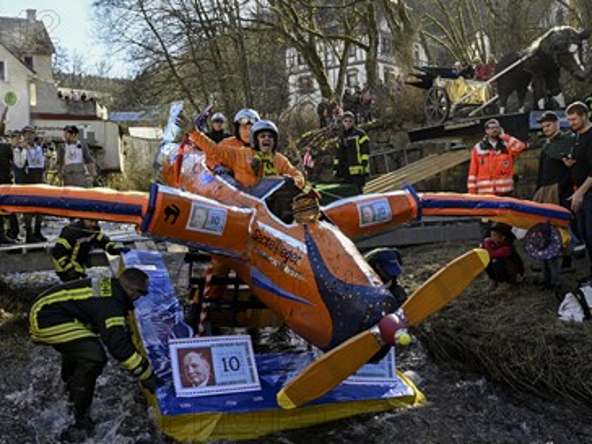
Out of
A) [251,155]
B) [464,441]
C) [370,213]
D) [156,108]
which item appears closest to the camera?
[464,441]

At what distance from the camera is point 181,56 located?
3182cm

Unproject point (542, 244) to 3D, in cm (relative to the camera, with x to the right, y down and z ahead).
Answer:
(257, 24, 754)

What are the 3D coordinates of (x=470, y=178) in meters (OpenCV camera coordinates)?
(2.23, -0.56, 9.21)

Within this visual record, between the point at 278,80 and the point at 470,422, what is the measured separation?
106 feet

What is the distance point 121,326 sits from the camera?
17.3 feet

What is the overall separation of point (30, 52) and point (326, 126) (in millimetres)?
38061

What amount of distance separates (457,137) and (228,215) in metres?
10.7

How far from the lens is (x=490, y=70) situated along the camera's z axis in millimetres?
18450

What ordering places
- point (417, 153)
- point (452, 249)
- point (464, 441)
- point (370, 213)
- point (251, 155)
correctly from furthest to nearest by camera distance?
1. point (417, 153)
2. point (452, 249)
3. point (251, 155)
4. point (370, 213)
5. point (464, 441)

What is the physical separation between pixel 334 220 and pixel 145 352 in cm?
207

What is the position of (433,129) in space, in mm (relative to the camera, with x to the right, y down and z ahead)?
(3043, -2053, 16006)

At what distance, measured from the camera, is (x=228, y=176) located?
7700mm

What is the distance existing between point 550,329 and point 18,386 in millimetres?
4827

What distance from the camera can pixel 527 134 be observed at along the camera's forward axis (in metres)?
13.5

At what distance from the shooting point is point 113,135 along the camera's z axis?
40992 mm

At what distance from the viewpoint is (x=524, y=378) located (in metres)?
6.15

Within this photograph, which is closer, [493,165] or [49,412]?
[49,412]

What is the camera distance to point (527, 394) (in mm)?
6028

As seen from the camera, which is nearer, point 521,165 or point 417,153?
point 521,165

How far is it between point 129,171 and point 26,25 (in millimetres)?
24788

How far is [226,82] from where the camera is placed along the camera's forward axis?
3130 centimetres
